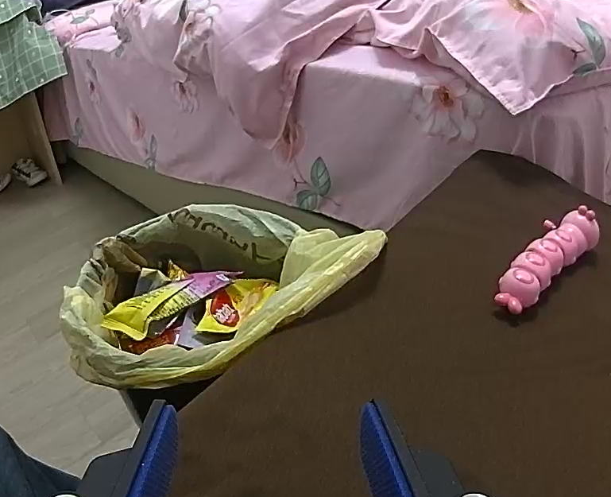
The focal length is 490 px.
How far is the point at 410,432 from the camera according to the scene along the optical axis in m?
0.263

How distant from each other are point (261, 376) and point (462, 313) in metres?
0.149

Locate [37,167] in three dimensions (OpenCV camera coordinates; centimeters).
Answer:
(-113.0, -36.8, 185.5)

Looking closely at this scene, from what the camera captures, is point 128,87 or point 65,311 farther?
point 128,87

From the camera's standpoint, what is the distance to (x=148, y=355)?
0.331 metres

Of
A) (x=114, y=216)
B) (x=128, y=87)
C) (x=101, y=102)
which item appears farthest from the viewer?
(x=114, y=216)

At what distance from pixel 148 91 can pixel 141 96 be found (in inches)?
2.35

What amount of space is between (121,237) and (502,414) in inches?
14.98

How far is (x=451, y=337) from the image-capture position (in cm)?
31.9

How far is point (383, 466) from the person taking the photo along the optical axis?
0.094 metres

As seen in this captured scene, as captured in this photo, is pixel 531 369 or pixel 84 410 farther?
pixel 84 410

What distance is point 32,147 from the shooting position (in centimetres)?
183.9

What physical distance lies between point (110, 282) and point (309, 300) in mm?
226

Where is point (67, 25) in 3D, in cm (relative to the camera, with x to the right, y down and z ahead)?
(-81.3, -80.3, 145.2)

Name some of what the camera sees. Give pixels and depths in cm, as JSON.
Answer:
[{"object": "table", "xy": [546, 393], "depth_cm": 28.0}]

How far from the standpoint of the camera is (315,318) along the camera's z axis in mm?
335

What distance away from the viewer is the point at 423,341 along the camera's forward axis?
318 millimetres

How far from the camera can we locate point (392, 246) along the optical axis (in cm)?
39.9
